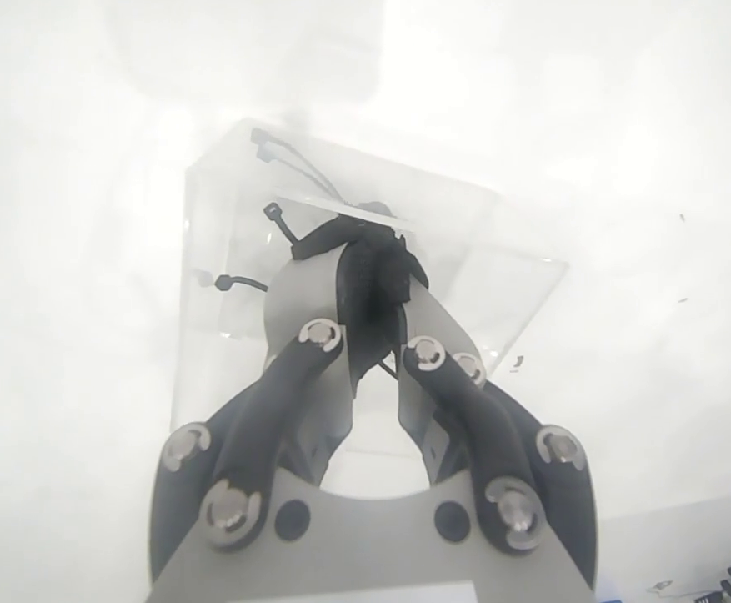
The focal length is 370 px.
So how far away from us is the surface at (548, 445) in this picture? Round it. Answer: 8 centimetres
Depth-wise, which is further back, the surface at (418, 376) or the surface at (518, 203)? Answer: the surface at (518, 203)
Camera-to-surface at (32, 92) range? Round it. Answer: 10 centimetres
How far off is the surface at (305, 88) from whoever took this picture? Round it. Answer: 10 centimetres
